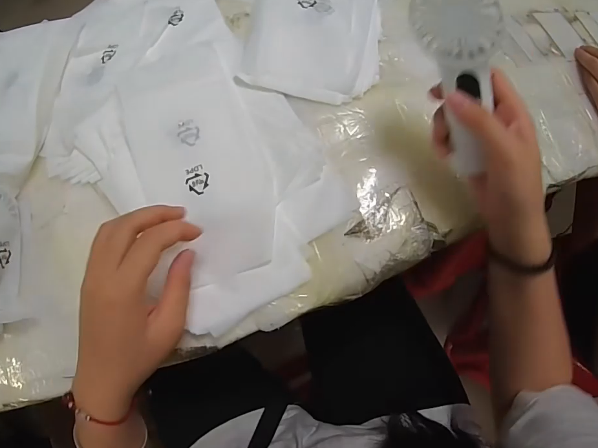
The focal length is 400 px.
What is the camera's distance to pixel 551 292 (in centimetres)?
27.1

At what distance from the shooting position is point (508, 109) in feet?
0.801

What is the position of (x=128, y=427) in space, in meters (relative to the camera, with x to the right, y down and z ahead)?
(-0.123, 0.155, 0.250)

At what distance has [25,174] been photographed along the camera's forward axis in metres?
0.324

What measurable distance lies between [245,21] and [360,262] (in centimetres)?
27.0

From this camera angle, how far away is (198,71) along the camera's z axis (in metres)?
0.344

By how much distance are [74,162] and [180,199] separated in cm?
12.8

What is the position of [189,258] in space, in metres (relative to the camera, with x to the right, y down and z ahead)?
(-0.075, 0.024, 0.265)

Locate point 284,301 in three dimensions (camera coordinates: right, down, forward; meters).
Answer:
(-0.011, 0.060, 0.301)

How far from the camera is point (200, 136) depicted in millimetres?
323

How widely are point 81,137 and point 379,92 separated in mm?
278

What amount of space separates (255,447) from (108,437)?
211mm

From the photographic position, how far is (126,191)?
12.32 inches

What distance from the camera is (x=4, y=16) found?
67.26 inches

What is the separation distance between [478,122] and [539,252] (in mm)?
110

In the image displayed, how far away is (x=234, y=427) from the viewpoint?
425 mm

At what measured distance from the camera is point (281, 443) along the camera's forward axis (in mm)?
401
